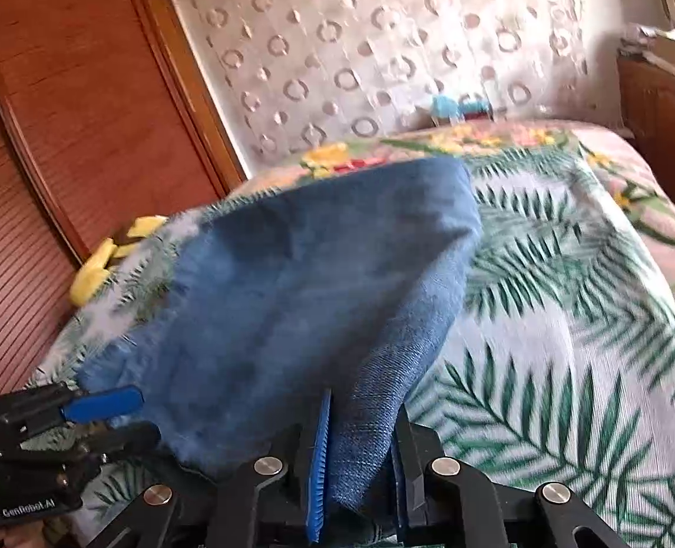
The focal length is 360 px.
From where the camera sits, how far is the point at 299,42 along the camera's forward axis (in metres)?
1.904

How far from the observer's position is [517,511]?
2.37 inches

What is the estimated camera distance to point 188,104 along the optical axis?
4.540ft

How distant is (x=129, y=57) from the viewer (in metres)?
1.071

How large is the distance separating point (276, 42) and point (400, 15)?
0.737 metres

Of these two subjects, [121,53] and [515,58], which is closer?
[121,53]

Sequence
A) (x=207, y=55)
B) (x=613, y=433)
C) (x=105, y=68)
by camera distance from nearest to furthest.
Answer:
(x=613, y=433) → (x=105, y=68) → (x=207, y=55)

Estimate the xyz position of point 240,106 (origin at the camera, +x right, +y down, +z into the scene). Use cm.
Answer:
(-63.5, -110.6, 222.6)

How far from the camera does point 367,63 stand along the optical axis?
6.299 feet

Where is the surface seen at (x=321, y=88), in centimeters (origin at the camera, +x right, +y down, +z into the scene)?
(-10.0, -112.6, 206.7)

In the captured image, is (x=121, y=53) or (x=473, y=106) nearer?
(x=121, y=53)

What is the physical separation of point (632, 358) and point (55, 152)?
49.74 inches

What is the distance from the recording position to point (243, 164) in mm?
2504

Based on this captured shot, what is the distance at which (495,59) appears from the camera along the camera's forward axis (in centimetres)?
169.6

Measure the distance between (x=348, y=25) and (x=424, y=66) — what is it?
48.9 cm

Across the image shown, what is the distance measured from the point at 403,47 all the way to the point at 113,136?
156.4 centimetres

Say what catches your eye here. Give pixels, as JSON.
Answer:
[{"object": "pants", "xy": [298, 302]}, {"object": "wooden wardrobe", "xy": [35, 127]}]

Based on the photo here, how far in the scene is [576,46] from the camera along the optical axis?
1.463 m
